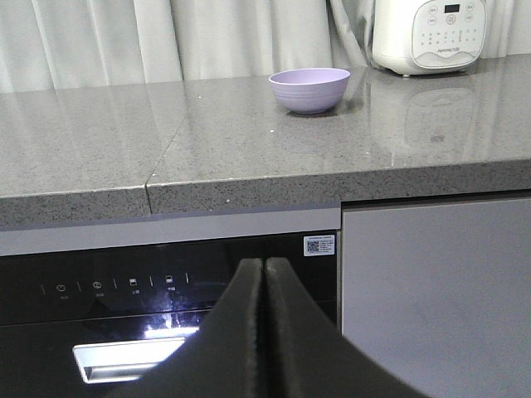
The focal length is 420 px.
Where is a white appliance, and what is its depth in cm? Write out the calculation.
Position in the image: (436, 36)
Edges: (373, 38), (484, 38)
Size in pixels = 484 - 373 = 111 px
True size ~ 22.6 cm
Distance from the camera = focal length * true size / size in pixels = 420 * 22.6 / 111 = 85.5 cm
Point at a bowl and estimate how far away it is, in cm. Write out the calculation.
Position in the image: (310, 90)
Edges: (273, 91), (344, 91)
Size in pixels = 344 - 273 = 71 px
True size ~ 11.4 cm
Distance from the camera = focal length * true size / size in pixels = 420 * 11.4 / 71 = 67.4 cm
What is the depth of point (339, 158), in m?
0.51
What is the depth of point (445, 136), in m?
0.55
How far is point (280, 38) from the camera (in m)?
1.05
